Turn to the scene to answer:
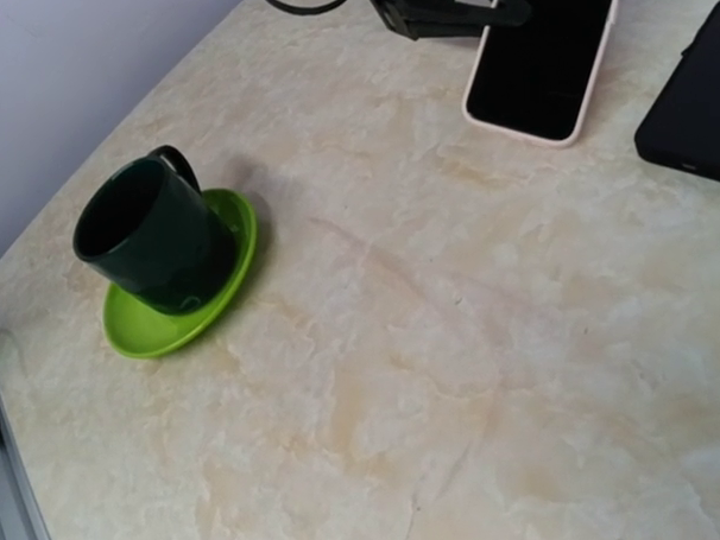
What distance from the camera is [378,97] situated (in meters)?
0.475

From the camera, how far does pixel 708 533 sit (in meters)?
0.211

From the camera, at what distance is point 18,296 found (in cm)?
60.0

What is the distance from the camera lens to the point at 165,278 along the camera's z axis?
1.304 ft

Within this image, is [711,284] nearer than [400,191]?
Yes

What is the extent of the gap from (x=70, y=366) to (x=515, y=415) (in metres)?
0.376

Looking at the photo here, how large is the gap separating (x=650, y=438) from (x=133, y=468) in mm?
315

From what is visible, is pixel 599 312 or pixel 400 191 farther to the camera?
pixel 400 191

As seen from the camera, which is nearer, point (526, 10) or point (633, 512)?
point (633, 512)

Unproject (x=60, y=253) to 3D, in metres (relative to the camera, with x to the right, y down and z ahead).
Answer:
(-0.316, -0.018, 0.600)

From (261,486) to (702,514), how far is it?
22.4cm

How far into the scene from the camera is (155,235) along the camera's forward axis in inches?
14.75

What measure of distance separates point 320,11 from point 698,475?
1.814 ft

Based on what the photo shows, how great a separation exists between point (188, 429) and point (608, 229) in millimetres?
282

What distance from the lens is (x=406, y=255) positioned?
0.369 meters

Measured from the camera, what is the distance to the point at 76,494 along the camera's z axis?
0.392 meters

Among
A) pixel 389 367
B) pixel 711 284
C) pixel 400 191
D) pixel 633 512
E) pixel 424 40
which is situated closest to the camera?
pixel 633 512

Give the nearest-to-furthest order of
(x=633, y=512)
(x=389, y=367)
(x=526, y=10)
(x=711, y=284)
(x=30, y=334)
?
(x=633, y=512) → (x=711, y=284) → (x=389, y=367) → (x=526, y=10) → (x=30, y=334)

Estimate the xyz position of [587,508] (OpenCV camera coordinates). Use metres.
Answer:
(0.098, 0.102, 0.241)

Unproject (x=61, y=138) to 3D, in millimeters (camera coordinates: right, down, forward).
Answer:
(-375, -166, 706)

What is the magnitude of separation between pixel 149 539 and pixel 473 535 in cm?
20.4

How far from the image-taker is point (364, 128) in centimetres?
46.1

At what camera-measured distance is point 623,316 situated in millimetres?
281
